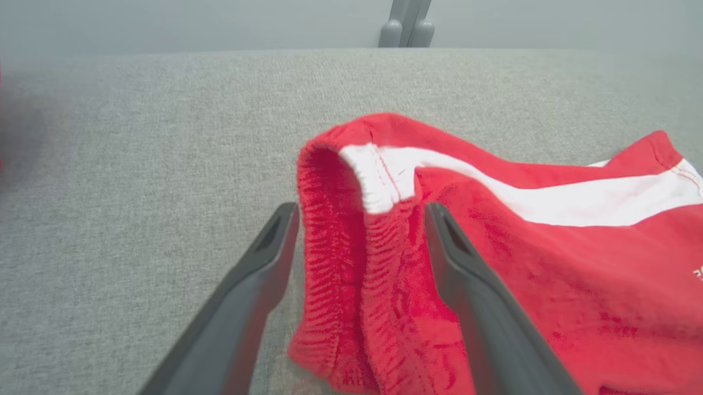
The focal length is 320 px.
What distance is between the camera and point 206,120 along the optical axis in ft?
0.72

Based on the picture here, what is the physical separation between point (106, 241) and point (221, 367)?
0.15m

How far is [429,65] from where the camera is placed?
0.993 feet

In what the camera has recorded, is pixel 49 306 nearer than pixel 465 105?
Yes

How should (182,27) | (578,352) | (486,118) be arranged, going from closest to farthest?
1. (578,352)
2. (486,118)
3. (182,27)

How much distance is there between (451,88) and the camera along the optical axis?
0.28 metres

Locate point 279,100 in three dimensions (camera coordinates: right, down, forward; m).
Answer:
(-0.054, -0.074, 0.241)

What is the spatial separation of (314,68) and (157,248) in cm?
19.1

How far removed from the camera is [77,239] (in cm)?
16.1

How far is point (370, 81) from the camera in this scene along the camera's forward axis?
27.1 centimetres

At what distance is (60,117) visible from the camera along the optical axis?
20.6 cm

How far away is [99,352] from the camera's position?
0.446ft

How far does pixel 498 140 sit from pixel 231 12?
463 mm

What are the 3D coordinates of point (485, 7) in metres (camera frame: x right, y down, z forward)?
(0.252, -0.359, 0.592)

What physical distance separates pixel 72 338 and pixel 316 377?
11.2 cm

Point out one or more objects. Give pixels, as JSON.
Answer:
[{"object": "gathered waistband", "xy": [347, 258]}]

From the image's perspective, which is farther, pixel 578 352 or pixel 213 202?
pixel 213 202

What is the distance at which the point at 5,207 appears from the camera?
6.53 inches
